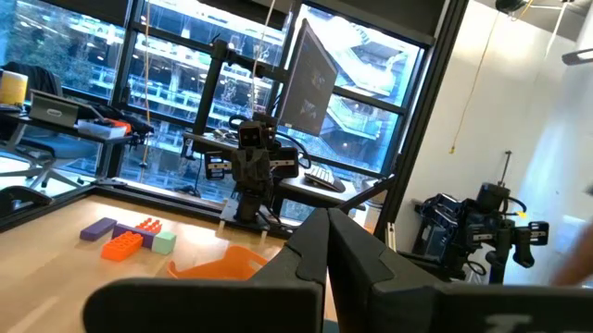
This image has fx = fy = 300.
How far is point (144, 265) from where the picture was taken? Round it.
0.5 m
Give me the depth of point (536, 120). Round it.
3.1 m
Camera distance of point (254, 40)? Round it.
3.4 m
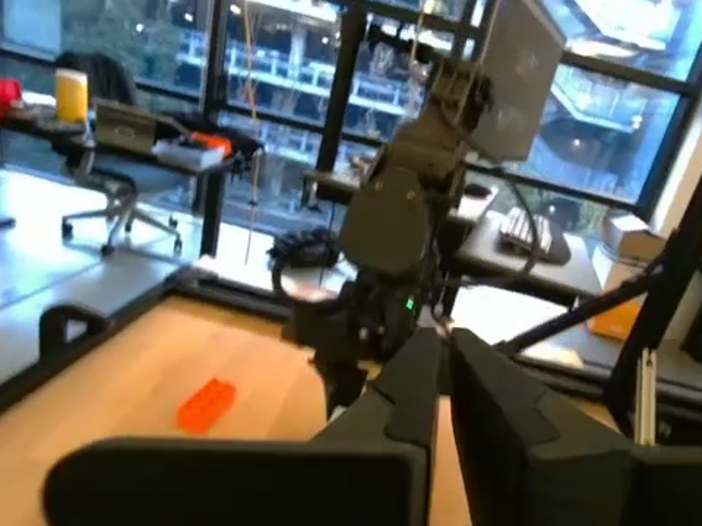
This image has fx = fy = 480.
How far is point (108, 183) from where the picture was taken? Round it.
3.0 m
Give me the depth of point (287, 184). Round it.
3.6 m
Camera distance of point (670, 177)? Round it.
2.9 m
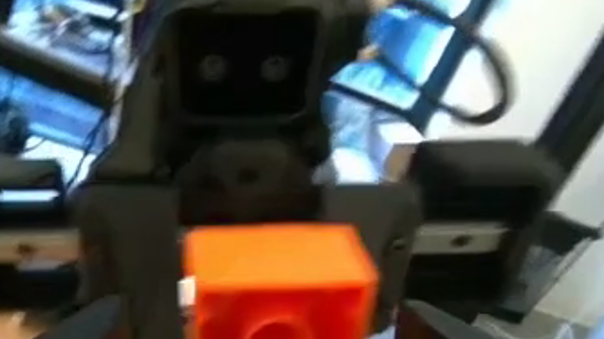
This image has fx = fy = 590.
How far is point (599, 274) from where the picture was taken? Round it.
3.5 m
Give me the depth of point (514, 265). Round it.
0.2 m
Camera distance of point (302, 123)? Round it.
0.2 m
